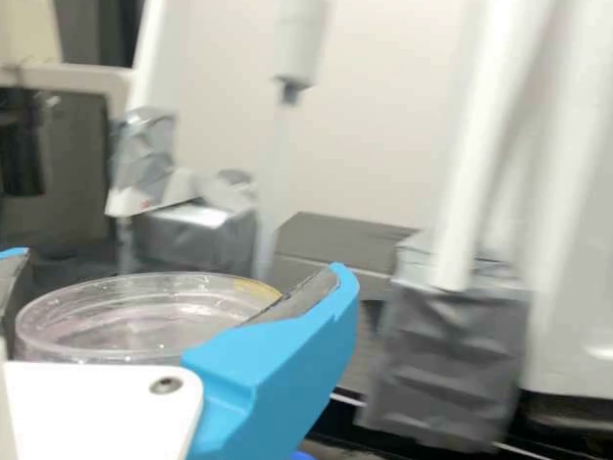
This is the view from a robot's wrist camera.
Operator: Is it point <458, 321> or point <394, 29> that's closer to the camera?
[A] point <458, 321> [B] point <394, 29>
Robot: A
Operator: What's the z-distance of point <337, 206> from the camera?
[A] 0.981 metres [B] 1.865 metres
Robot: A
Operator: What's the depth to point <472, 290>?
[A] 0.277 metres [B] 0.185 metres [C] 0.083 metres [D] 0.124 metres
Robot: A
